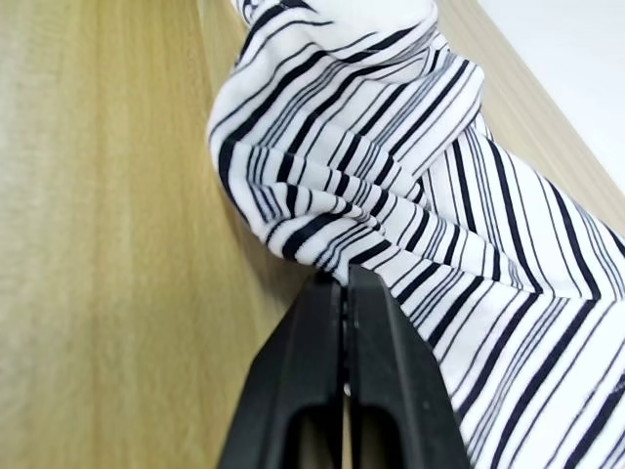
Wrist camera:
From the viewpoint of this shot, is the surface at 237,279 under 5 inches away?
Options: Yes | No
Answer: Yes
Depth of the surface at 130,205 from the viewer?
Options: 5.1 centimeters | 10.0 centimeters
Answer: 10.0 centimeters
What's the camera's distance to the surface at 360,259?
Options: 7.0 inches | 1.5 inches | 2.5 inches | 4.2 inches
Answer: 4.2 inches
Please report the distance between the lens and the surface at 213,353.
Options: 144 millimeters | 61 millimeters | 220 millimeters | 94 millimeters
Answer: 94 millimeters
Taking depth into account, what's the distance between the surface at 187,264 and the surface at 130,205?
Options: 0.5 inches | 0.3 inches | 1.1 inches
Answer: 1.1 inches
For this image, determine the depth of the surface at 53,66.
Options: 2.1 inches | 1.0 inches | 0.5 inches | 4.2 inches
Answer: 4.2 inches
